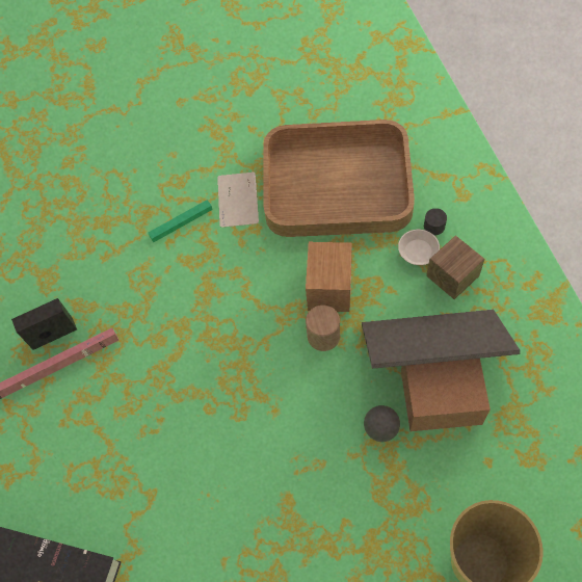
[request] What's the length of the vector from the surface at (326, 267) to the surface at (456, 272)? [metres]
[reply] 0.162
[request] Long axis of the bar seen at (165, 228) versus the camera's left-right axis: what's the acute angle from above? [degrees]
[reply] 32
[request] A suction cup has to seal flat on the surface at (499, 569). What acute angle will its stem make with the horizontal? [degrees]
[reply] 89
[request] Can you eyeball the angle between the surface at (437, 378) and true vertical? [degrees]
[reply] 90
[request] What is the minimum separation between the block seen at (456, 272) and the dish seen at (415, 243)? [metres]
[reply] 0.005
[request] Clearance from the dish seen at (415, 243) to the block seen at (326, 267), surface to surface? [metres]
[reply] 0.065
